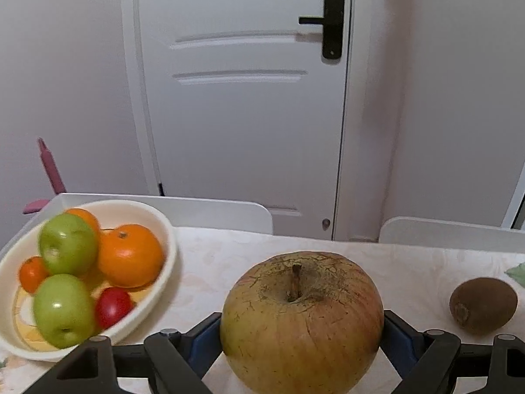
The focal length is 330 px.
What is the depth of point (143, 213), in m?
0.301
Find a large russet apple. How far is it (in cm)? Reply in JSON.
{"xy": [301, 323], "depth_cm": 11.1}
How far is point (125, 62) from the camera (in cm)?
97.4
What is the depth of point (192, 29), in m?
0.920
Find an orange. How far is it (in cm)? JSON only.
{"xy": [131, 254], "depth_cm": 23.5}
